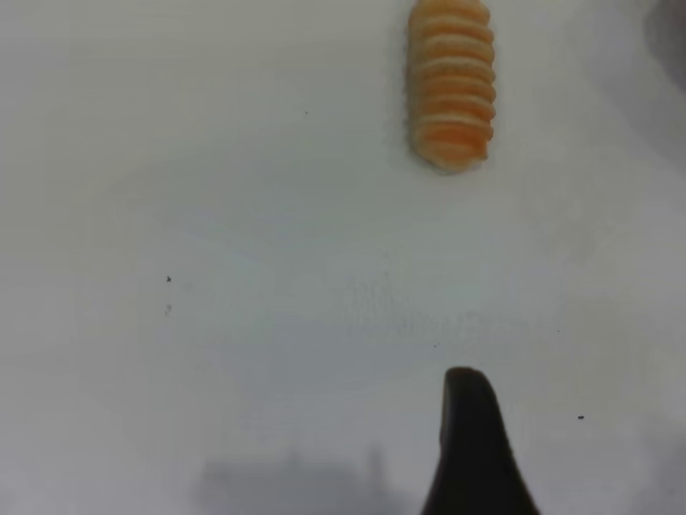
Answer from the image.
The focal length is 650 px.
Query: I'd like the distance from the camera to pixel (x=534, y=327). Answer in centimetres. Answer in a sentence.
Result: The camera is separated from pixel (x=534, y=327) by 47.0 centimetres.
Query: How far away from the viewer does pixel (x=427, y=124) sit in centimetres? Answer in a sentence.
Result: The picture puts pixel (x=427, y=124) at a depth of 47.7 centimetres.
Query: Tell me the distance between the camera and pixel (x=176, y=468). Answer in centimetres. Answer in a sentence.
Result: From the viewpoint of this photo, pixel (x=176, y=468) is 43.3 centimetres away.
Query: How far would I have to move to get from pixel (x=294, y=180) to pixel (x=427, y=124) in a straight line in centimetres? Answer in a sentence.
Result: The real-world distance between pixel (x=294, y=180) and pixel (x=427, y=124) is approximately 10.7 centimetres.
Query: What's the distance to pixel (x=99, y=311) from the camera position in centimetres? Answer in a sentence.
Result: Pixel (x=99, y=311) sits 46.1 centimetres from the camera.
